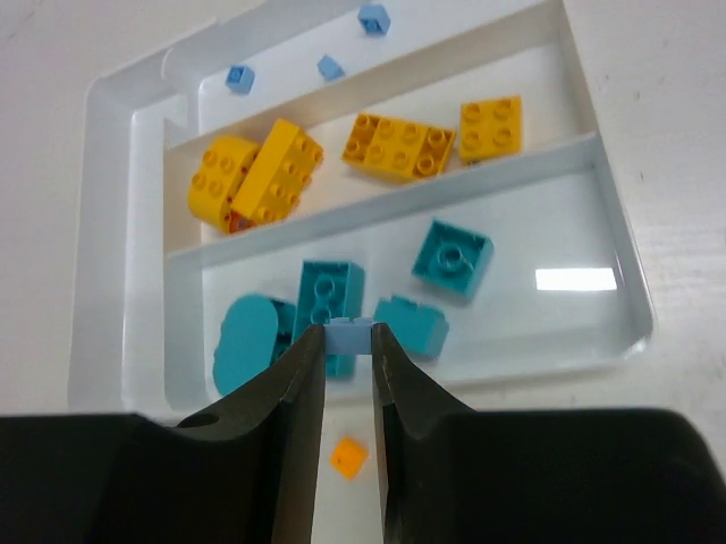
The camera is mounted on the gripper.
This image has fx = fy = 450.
For grasp planning: is the width of the light blue lego seen at (455, 255) more than 0.61 inches? Yes or no?
=> Yes
Compared to the light blue lego seen at (455, 255), is the tiny light blue brick seen at (329, 68) more to the left or to the right in this photo?
=> left
Toward the small blue lego seen at (374, 17), does the light blue lego seen at (455, 255) need to move up or down in the image?
=> up
Measured from the camera's view, what's the offset of the tiny light blue brick seen at (329, 68) from the small blue lego seen at (374, 17) in left/right, up/down and forward/back? Report lengths in inches.
=> left 1.2; down 1.2; forward 0.3
